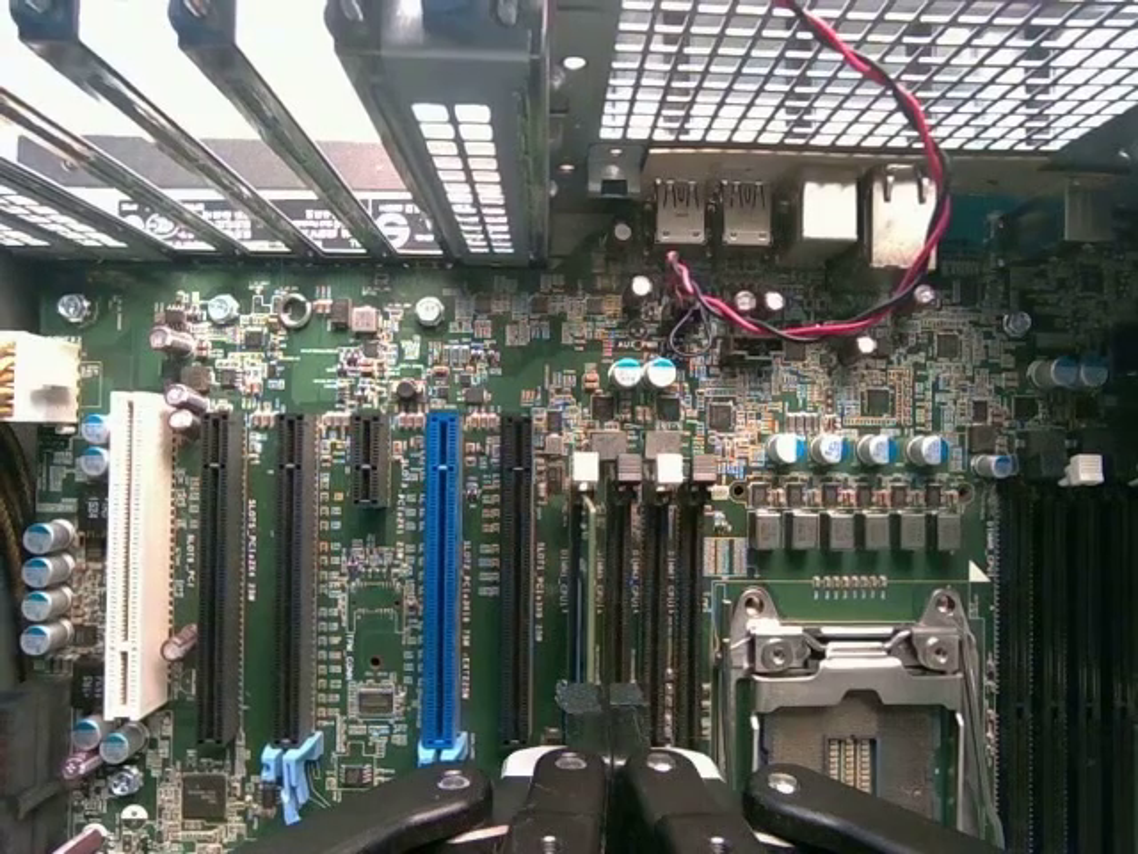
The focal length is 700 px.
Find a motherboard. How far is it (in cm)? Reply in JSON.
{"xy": [413, 516], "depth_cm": 20.0}
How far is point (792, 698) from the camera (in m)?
0.193
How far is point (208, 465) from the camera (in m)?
0.190
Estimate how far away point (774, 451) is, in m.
0.198
